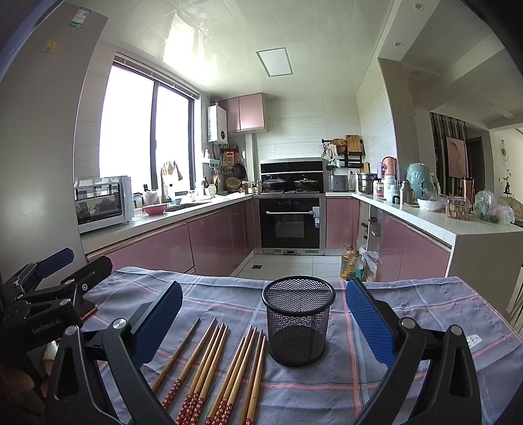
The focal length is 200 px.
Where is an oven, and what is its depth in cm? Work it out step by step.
Pixel: (290, 222)
Edge pixels: (255, 224), (325, 224)
Size in the image = 325 - 255 = 70 px
Actual size ≈ 87.1 cm
Depth = focal length * actual size / size in the image = 200 * 87.1 / 70 = 248.9 cm
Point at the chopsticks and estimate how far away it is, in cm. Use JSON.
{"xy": [231, 374], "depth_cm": 19.8}
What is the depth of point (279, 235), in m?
2.51
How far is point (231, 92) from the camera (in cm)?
232.4
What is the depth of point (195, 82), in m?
1.87
